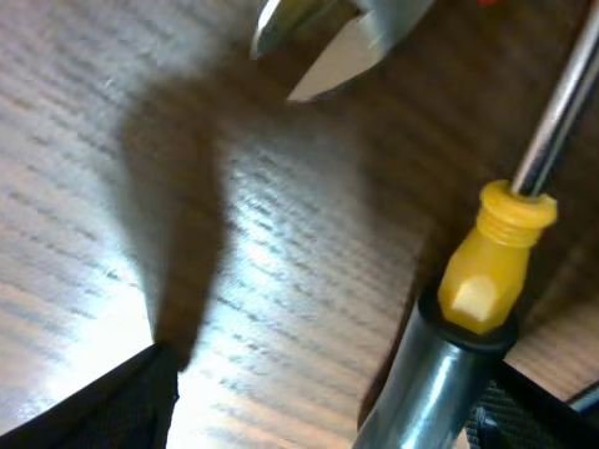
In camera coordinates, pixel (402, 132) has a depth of 67 millimetres.
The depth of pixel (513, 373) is 76 millimetres.
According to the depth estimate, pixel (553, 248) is 79 millimetres from the camera.
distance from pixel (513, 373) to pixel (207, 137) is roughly 72 millimetres
